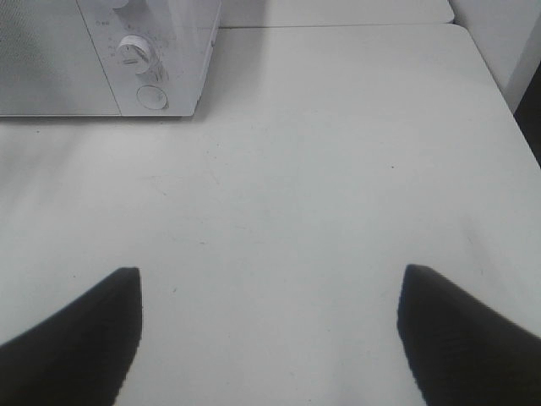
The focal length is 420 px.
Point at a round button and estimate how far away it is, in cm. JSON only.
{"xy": [150, 96], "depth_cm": 50.8}
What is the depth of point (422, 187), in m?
0.461
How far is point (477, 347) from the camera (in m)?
0.082
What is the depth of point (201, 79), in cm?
55.8
